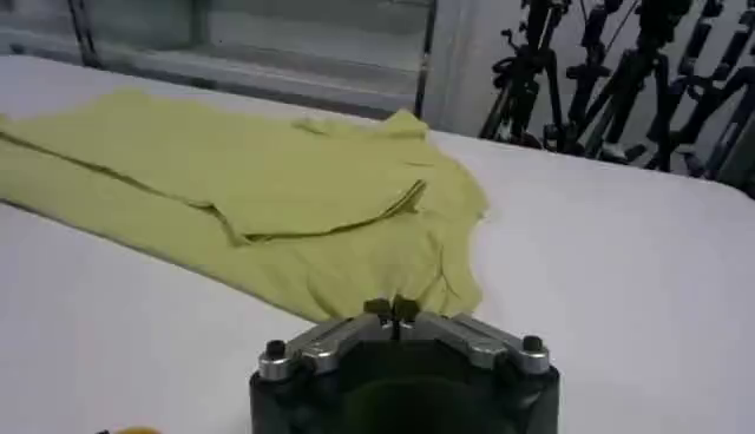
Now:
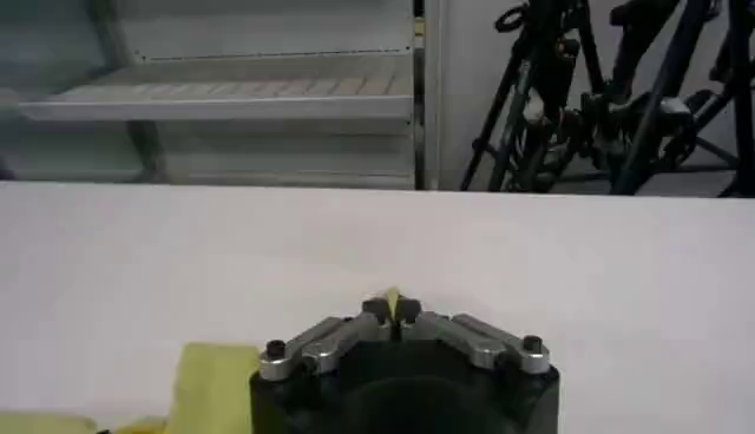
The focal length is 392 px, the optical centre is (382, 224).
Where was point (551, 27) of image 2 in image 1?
[524, 70]
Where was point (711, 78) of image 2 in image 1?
[648, 137]
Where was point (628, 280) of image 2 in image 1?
[482, 162]
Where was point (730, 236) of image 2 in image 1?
[543, 161]
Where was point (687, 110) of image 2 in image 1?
[625, 157]
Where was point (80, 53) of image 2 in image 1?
[177, 28]
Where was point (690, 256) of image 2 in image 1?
[517, 162]
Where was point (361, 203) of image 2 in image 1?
[365, 122]
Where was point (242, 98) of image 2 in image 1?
[296, 79]
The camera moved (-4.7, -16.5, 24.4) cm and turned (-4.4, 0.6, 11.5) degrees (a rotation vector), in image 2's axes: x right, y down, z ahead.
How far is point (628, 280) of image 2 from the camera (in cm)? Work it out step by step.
Same point in image 1: (482, 162)
Lens distortion: small
With the camera's turn undone = (482, 162) rotated by (4.4, -0.6, -11.5) degrees = (462, 112)
Parallax in y = 112 - 280 = -168 px
Pixels from centre = 112 - 224 = -112 px
Depth = (focal length × move down - pixels from centre × move ahead) / parallax = (392 × (-16.5) - (-112) × 24.4) / (-168) = (-6468 - (-2732.8)) / (-168) = -3735.2 / (-168) = 22.2 cm
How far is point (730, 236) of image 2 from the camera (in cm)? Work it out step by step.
Same point in image 1: (543, 161)
Lens distortion: small
With the camera's turn undone = (543, 161) rotated by (4.4, -0.6, -11.5) degrees = (522, 99)
Parallax in x = 522 - 730 = -208 px
Pixels from centre = 522 - 382 = 140 px
Depth = (focal length × move right - pixels from centre × move ahead) / parallax = (392 × (-4.7) - 140 × 24.4) / (-208) = (-1842.4 - 3416) / (-208) = -5258.4 / (-208) = 25.3 cm
